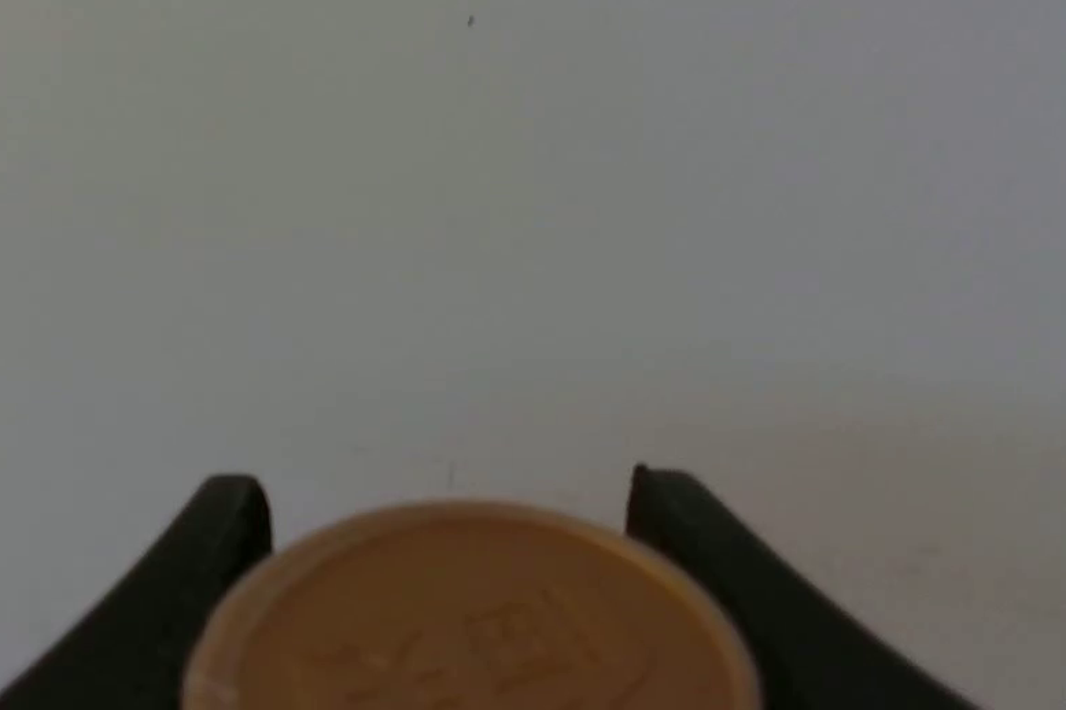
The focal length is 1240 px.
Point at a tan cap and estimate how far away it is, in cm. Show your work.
Pixel: (608, 643)
Edge pixels: (220, 606), (716, 606)
Apparent size = 716 - 220 = 496 px
Real size ≈ 3.5 cm
Distance from the camera = focal length × real size / apparent size = 1240 × 3.5 / 496 = 8.8 cm
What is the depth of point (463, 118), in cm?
24.3
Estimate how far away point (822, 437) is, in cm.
25.5
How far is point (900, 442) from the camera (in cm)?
25.0
